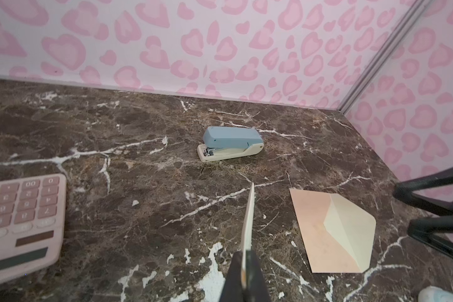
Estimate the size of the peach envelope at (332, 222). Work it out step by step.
Physical span ≈ 17.3 cm
Edges: (332, 272), (333, 193)
Apparent span = √((333 − 332)² + (272 − 193)²) = 79 px
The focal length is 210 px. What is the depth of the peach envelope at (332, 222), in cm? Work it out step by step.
Distance = focal length × physical span / apparent span = 210 × 17.3 / 79 = 46.0 cm
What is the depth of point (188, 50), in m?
0.535
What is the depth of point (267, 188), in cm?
45.7
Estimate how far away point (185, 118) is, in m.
0.517
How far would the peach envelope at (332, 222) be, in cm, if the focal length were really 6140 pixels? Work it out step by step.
Distance = focal length × physical span / apparent span = 6140 × 17.3 / 79 = 1344.6 cm
